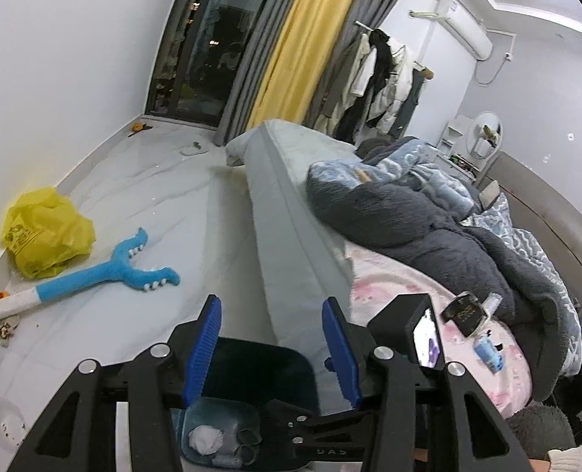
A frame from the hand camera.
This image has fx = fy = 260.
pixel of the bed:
x=382, y=277
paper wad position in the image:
x=206, y=440
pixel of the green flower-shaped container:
no green flower-shaped container visible
